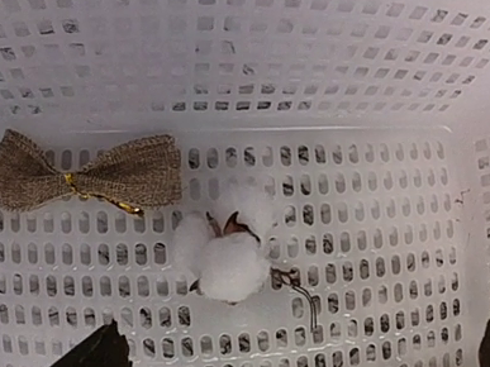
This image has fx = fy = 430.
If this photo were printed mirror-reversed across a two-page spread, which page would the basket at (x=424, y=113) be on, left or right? Left
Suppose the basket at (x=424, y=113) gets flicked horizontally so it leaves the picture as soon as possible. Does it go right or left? Right
